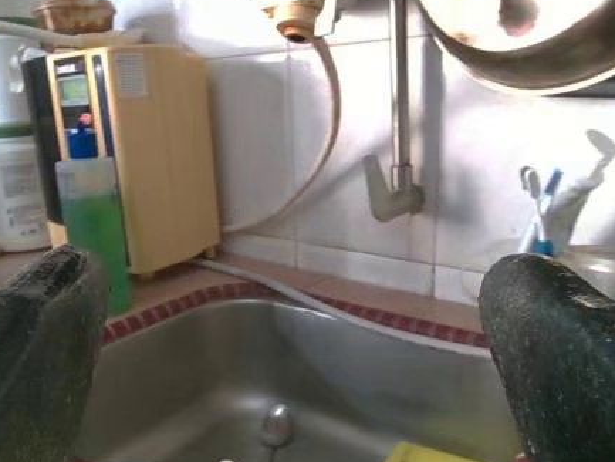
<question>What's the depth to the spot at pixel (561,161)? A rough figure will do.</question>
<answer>18in</answer>
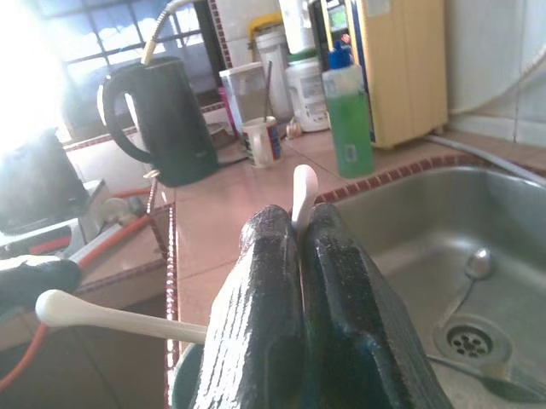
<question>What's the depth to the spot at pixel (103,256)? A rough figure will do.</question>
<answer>31in</answer>
